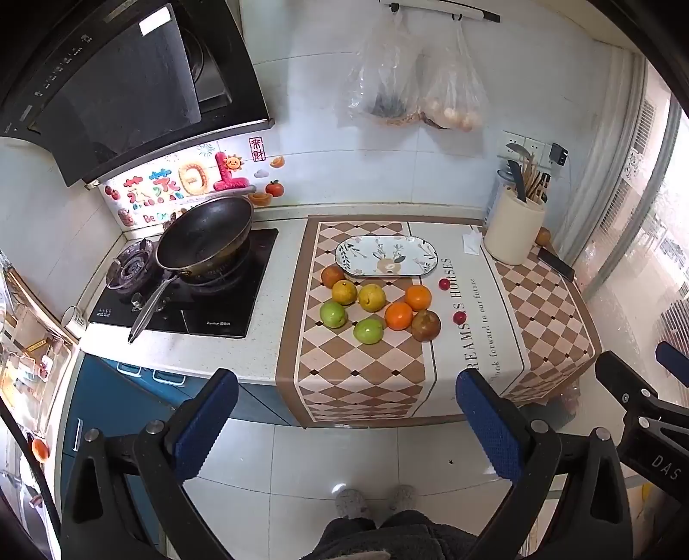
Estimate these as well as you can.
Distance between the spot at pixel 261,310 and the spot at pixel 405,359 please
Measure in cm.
36.0 centimetres
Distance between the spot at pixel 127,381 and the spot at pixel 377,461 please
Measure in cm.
117.1 centimetres
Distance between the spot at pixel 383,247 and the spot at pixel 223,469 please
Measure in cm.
125.8 centimetres
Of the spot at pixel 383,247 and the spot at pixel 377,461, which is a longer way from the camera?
the spot at pixel 377,461
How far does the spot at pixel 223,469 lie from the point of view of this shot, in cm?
98.5 centimetres
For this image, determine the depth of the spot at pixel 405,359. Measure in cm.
53.1 centimetres
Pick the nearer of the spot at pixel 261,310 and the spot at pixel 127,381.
the spot at pixel 261,310
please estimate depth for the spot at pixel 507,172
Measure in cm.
64.2 centimetres
